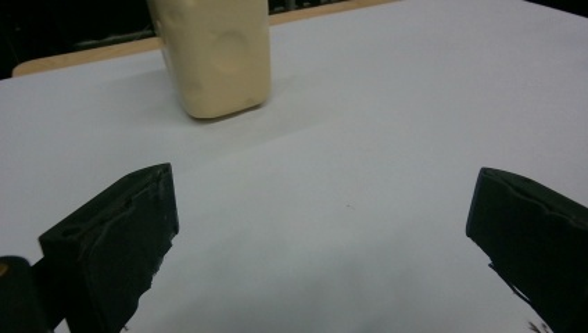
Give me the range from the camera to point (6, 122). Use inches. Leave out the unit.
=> 10.8
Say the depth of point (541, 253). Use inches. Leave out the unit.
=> 2.7
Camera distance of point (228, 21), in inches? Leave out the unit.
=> 8.7
